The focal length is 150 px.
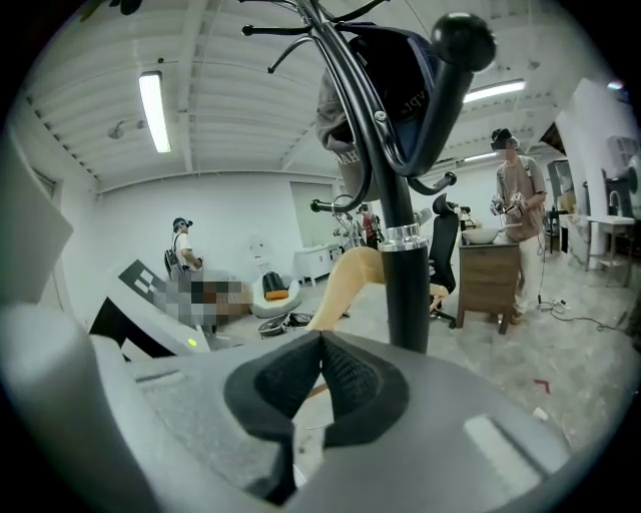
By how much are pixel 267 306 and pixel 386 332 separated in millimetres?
1692

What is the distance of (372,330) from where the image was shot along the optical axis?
1.441 metres

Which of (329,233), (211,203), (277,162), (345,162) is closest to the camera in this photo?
(345,162)

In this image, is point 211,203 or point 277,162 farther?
point 277,162

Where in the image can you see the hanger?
(346, 281)

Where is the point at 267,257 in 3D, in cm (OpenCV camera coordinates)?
(-108.9, 2.1, 297.3)

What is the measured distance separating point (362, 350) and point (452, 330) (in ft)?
5.442

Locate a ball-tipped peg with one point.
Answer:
(463, 41)

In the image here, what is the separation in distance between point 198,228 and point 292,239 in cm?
199.0

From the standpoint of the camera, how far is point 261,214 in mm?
3085

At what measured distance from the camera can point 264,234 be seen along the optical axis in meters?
3.113

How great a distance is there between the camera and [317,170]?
3773 millimetres

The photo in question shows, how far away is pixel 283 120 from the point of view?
6.334 feet

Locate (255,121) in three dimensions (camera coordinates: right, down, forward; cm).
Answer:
(-102.4, -209.7, 178.7)

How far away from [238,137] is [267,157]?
0.895 meters

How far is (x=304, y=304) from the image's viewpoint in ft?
7.991

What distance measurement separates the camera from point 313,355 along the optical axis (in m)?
0.094

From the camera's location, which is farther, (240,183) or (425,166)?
(240,183)

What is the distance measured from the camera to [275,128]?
207.0 centimetres
